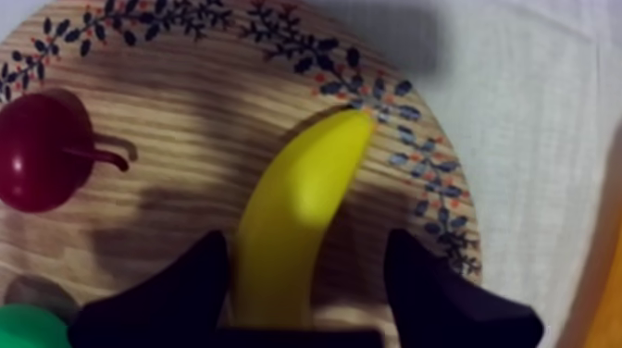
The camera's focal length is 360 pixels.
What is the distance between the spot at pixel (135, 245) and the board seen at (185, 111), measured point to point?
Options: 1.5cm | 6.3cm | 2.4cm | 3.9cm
6.3cm
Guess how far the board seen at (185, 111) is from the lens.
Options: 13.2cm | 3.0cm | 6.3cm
13.2cm
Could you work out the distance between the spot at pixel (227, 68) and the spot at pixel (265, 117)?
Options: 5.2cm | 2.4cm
2.4cm
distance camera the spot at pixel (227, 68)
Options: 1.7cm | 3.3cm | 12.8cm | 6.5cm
12.8cm
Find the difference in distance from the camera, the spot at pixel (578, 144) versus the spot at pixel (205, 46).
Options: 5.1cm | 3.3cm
3.3cm
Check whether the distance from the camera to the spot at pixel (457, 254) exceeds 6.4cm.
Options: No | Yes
Yes
